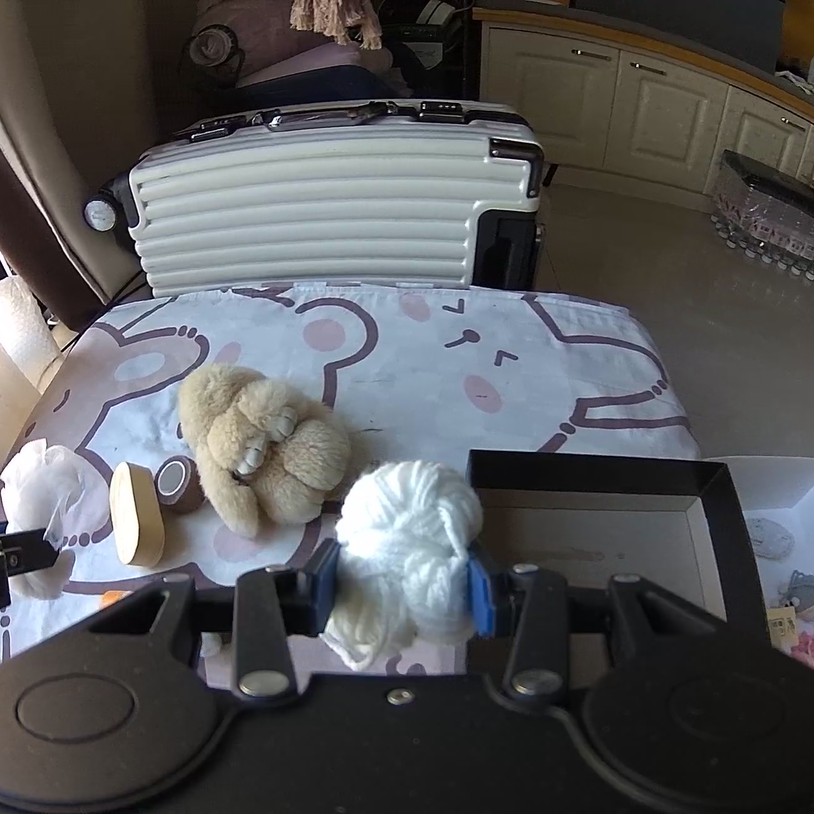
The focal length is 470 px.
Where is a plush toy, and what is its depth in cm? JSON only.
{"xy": [268, 448], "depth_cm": 31.7}
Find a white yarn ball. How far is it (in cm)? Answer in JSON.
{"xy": [407, 526], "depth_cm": 12.8}
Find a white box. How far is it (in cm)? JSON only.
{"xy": [803, 493], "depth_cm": 46.4}
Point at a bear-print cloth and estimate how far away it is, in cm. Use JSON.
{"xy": [431, 374], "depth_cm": 43.0}
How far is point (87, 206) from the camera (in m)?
0.417
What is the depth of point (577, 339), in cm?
46.0
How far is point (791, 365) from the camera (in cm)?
70.3
